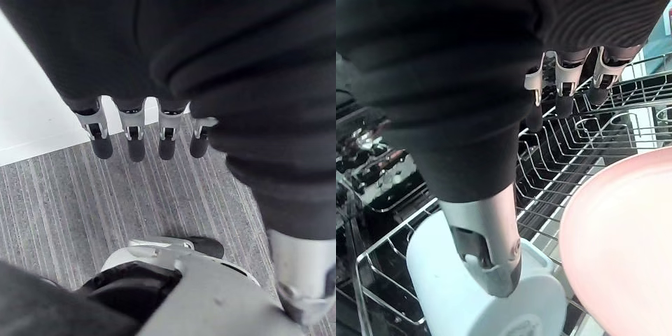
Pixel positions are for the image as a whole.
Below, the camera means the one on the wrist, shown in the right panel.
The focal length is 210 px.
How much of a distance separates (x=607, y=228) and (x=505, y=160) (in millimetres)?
181

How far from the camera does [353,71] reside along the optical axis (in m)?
0.051

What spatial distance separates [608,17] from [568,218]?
183mm

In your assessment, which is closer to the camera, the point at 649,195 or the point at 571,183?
the point at 649,195

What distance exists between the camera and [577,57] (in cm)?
15.9

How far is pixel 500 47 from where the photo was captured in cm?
4.7

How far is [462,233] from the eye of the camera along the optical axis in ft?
0.253

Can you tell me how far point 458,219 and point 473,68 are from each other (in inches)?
1.92

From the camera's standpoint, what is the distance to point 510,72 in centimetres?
5.2

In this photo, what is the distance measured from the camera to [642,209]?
0.204 metres

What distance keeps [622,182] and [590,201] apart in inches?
1.57

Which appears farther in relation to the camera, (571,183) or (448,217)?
(571,183)

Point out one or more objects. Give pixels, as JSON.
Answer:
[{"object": "black-framed wire dishwasher rack", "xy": [575, 148]}]

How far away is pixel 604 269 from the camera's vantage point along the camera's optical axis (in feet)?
0.570

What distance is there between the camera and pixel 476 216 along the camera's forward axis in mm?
72

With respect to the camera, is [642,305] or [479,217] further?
[642,305]

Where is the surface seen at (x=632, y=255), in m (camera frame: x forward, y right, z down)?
(0.175, 0.110, 0.076)

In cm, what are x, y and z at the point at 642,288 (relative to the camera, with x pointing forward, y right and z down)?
(15.2, 10.4, 9.1)
